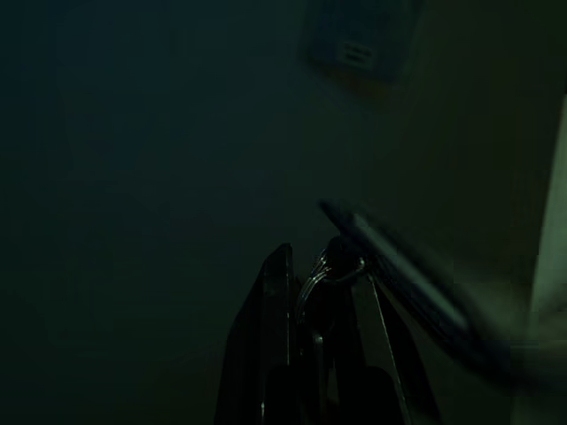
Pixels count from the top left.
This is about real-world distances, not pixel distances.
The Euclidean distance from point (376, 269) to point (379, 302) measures 1 centimetre.
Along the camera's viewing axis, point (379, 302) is 8 centimetres out.
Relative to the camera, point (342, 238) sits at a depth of 10 centimetres.
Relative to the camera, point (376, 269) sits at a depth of 8 centimetres.
